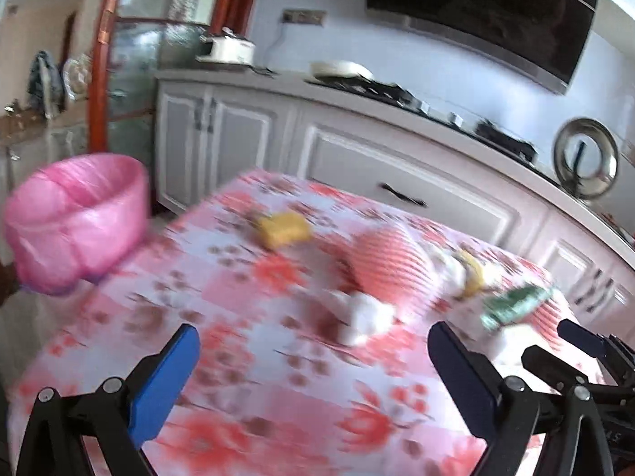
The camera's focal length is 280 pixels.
If you scatter-plot the objects' pixel coordinates on matplotlib's default y-up axes without inverting them, which of the green wrapper or the yellow sponge is plotted higher? the green wrapper
Is the green wrapper's pixel column index in the image lower than the yellow sponge's? no
If a card slides sideways across the lens and the yellow sponge is still visible after the green wrapper is hidden, which side did the card come from, left or right? right
Sorting by position in the frame with the highest in the image listed first, which of the green wrapper or the yellow sponge comes first? the yellow sponge
